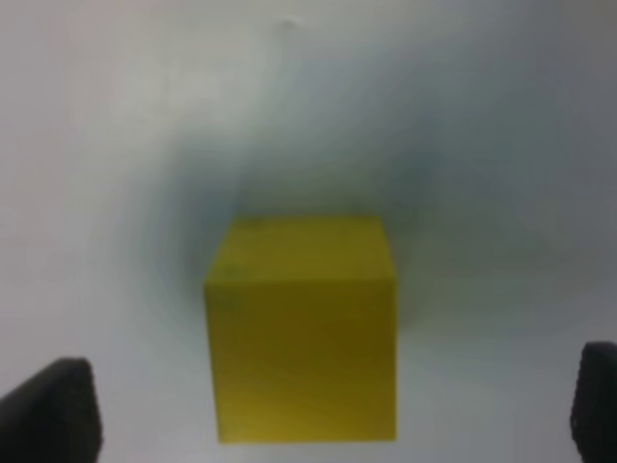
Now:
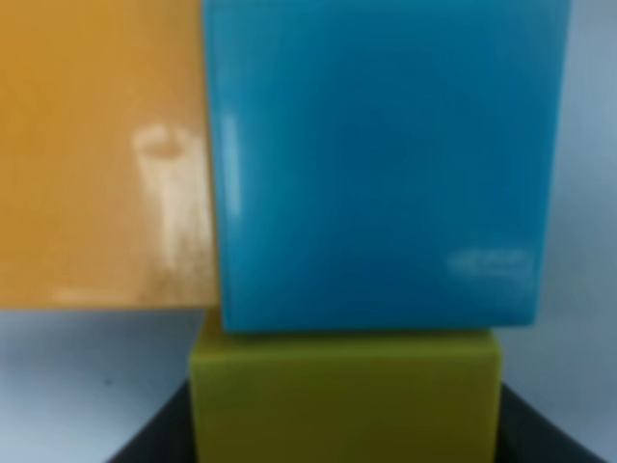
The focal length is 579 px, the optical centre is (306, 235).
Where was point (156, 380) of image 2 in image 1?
out of view
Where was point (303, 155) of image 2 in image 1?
out of view
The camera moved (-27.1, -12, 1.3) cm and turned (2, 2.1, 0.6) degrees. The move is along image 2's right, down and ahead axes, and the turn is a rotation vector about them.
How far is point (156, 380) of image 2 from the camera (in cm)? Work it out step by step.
In image 1: out of view, so can't triangulate
Depth by eye ≈ 11.9 cm
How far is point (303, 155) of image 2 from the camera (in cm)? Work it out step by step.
In image 1: out of view, so can't triangulate
Depth by eye ≈ 7.8 cm
